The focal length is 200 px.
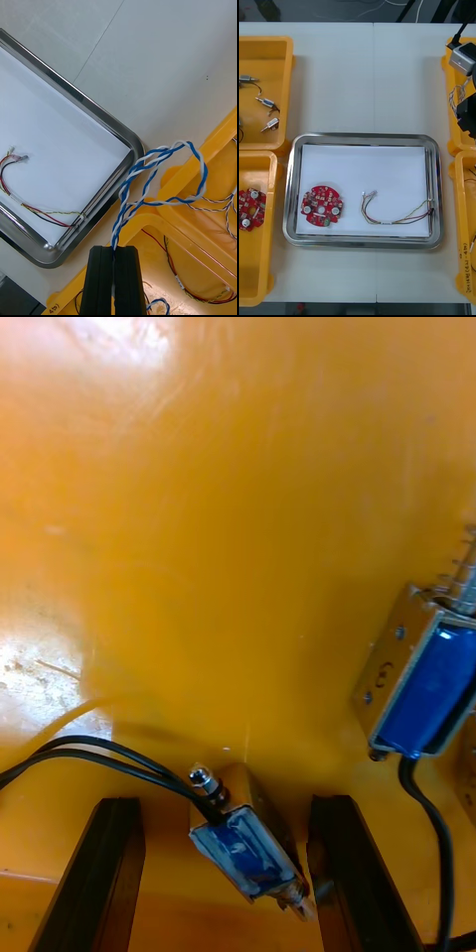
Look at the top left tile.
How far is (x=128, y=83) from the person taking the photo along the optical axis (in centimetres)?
25.6

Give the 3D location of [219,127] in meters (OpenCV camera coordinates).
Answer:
(0.102, -0.029, 0.188)

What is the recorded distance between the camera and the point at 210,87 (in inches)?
9.49

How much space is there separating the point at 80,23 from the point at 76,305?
17.66 inches

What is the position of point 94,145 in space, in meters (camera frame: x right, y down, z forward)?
(-0.028, -0.016, 0.278)

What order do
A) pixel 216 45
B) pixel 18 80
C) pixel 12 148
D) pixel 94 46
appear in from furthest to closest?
1. pixel 12 148
2. pixel 18 80
3. pixel 94 46
4. pixel 216 45

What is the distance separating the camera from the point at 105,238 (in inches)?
12.10

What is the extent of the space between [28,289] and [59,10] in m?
0.47

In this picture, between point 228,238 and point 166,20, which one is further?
point 228,238

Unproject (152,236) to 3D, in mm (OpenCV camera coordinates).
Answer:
(56, 117, 286)

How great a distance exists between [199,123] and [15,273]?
0.41 metres

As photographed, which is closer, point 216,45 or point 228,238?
point 216,45

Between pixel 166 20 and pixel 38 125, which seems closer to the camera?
pixel 166 20

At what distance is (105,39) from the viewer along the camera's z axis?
0.822 ft

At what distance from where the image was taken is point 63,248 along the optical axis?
0.29 m

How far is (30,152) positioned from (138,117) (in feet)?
0.56

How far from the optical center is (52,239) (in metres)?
0.32

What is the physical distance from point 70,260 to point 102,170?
173 mm

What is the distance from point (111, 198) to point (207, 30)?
0.780 ft

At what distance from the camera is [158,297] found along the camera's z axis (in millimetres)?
309

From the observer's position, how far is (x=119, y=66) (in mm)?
254

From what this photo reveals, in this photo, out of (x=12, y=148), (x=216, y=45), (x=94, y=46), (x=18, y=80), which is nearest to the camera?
(x=216, y=45)

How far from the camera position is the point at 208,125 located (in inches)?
9.85
